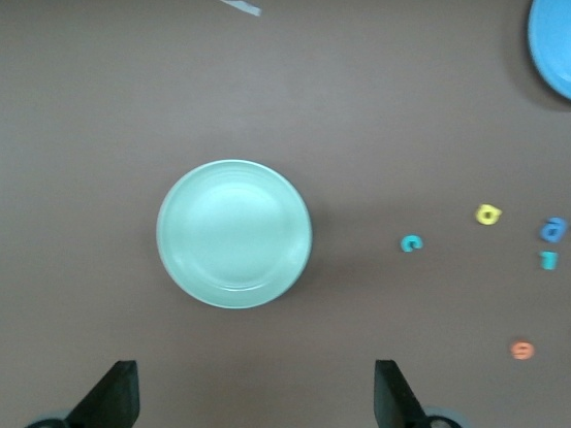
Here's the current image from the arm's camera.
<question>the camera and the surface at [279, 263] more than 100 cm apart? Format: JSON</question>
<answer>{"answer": false}</answer>
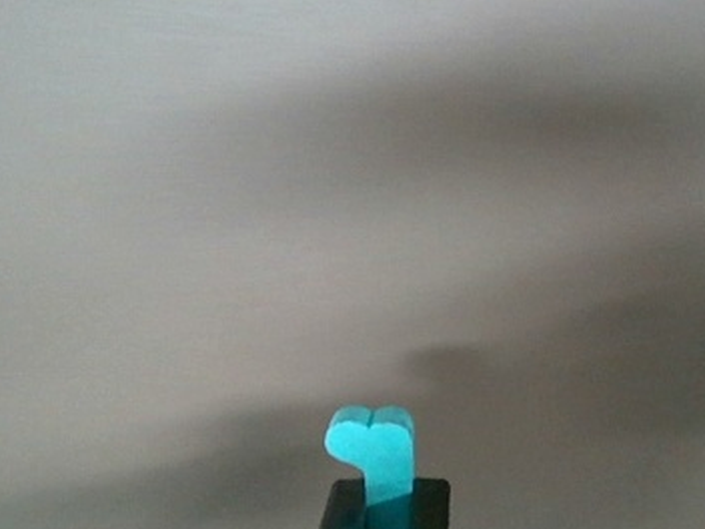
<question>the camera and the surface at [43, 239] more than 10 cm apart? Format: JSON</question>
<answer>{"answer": true}</answer>
